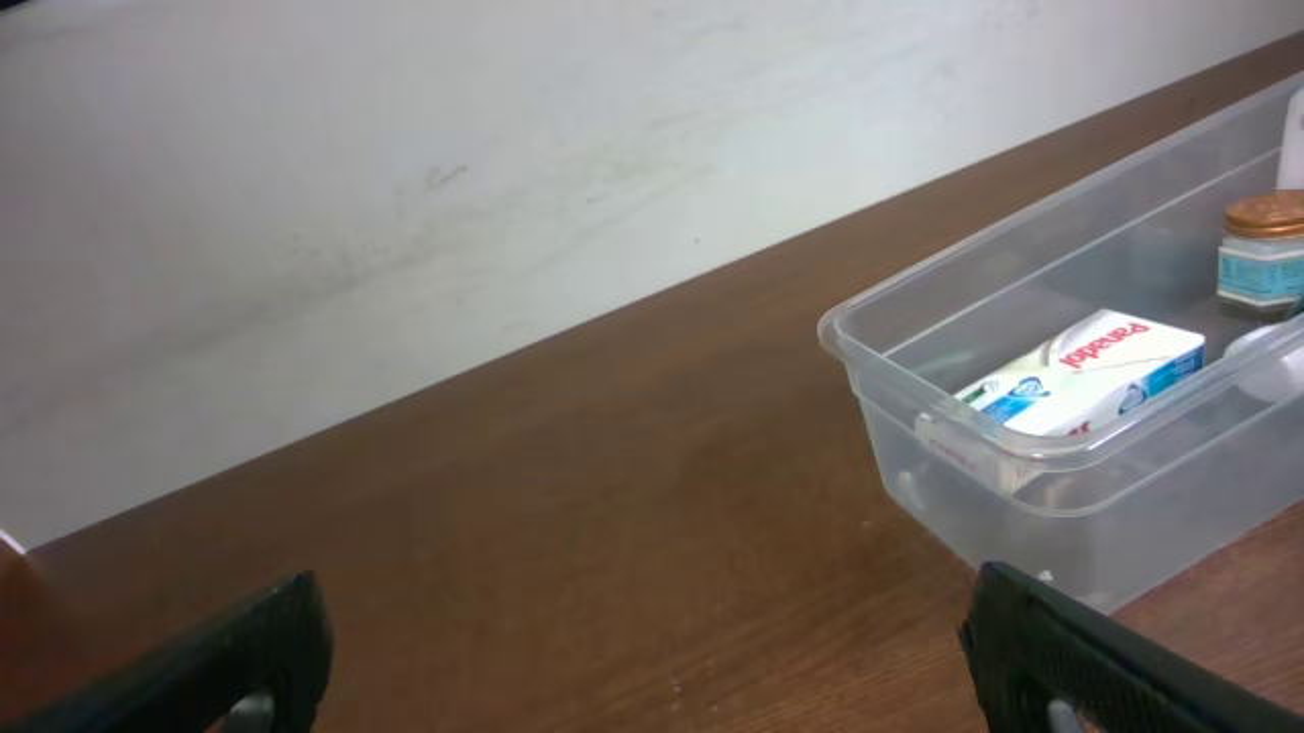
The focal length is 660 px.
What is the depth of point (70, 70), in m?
0.469
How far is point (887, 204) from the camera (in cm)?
63.2
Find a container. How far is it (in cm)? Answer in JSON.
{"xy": [1152, 487], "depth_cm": 21.7}
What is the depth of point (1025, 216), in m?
0.311
